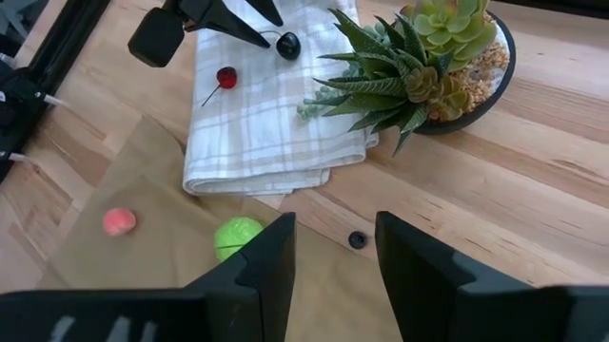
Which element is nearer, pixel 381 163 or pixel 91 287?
pixel 381 163

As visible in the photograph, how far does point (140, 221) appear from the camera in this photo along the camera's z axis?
37.1 cm

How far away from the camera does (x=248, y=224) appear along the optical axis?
0.939 ft

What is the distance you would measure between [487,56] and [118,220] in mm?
397

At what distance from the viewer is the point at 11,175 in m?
0.498

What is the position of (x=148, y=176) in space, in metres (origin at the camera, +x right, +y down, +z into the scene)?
(-0.196, 0.005, 0.378)

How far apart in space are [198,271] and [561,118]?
1.164 ft

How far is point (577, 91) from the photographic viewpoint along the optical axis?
0.238 m

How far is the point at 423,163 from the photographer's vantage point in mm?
269

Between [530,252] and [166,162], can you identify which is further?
[166,162]

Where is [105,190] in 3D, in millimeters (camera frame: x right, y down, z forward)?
(-270, 25, 408)

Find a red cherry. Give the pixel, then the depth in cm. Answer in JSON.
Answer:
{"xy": [226, 76], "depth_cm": 33.7}

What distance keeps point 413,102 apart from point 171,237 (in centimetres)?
29.2

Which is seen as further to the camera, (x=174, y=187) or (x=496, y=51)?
(x=174, y=187)

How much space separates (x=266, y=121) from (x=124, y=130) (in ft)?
0.788

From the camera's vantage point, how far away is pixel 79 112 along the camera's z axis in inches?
18.67

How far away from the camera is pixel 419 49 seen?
0.196 metres

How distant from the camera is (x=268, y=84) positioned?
1.065 ft
